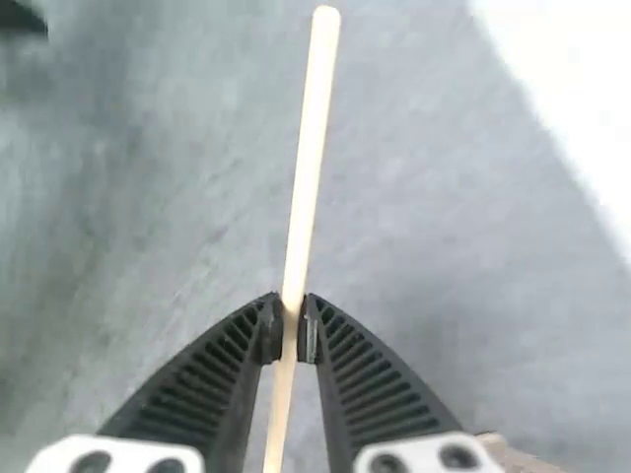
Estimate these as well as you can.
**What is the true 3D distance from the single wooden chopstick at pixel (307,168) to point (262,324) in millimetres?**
Approximately 44 millimeters.

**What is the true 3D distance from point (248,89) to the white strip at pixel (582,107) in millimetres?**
Approximately 242 millimeters.

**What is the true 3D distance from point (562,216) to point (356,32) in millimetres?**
Approximately 216 millimeters.

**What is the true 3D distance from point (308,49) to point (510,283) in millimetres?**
Approximately 226 millimeters.

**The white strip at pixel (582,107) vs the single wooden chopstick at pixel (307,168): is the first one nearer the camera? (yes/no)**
No.

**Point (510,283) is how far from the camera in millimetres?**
Approximately 338 millimeters.

